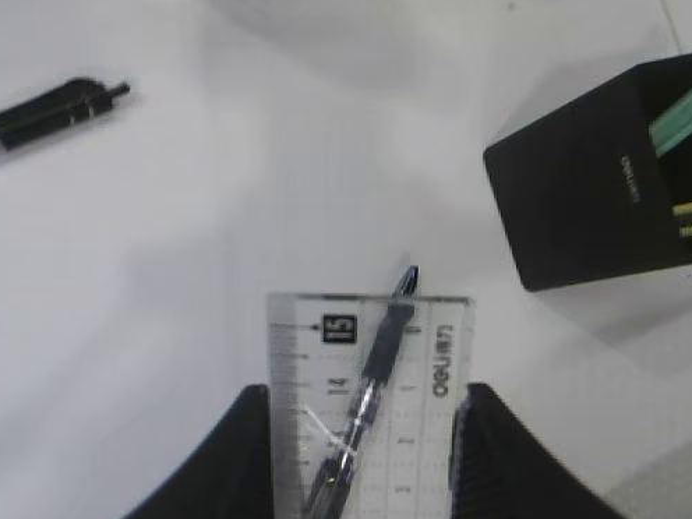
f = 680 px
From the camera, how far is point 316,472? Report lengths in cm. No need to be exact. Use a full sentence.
Measured from the camera, point 316,472 is 11 centimeters away.
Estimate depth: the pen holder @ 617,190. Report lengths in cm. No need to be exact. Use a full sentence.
From where the picture was taken, the pen holder @ 617,190 is about 26 centimeters away.
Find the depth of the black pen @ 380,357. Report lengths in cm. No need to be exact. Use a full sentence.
From the lens, the black pen @ 380,357 is about 10 centimeters away.
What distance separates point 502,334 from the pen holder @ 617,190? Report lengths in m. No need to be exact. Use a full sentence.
Between point 502,334 and the pen holder @ 617,190, the distance is 0.09 meters.
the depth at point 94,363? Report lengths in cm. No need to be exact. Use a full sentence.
The estimated depth of point 94,363 from the camera is 26 centimeters.
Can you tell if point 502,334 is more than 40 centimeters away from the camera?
no
